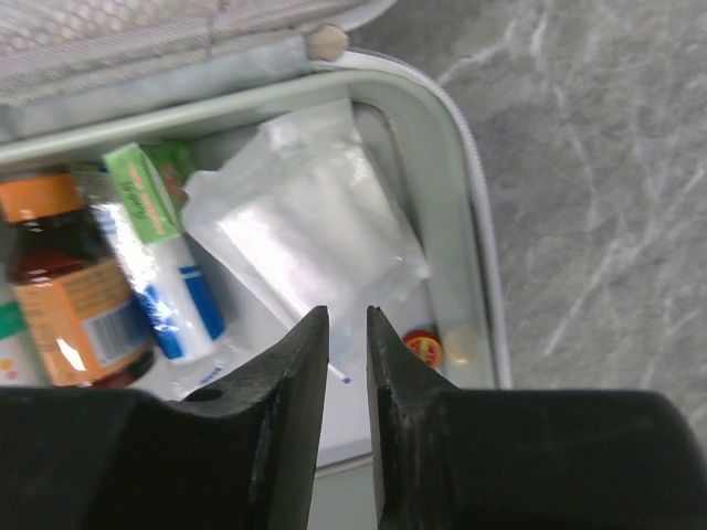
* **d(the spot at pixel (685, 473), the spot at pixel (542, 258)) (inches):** 9.6
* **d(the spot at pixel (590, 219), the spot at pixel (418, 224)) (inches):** 4.2
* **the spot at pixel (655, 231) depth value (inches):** 10.3
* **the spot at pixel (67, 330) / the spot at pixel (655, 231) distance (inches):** 12.5
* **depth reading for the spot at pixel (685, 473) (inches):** 1.2
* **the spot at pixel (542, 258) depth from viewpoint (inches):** 10.1
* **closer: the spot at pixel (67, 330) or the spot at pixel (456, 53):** spot at pixel (67, 330)
